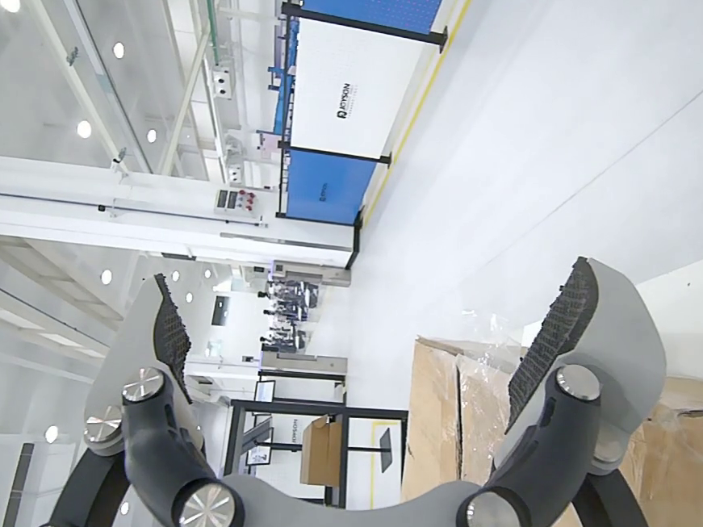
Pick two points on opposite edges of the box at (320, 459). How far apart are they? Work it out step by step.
Real size ≈ 21.6 cm
Edges: (319, 484), (323, 417)
Apparent size = √((323 − 319)² + (484 − 417)²) = 67 px
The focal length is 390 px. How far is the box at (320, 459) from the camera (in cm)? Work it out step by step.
Distance = focal length × real size ÷ apparent size = 390 × 21.6 ÷ 67 = 125.7 cm
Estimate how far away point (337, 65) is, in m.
2.945
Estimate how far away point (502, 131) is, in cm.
180.9
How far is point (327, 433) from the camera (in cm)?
133.2
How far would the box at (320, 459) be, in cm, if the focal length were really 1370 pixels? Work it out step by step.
Distance = focal length × real size ÷ apparent size = 1370 × 21.6 ÷ 67 = 441.7 cm
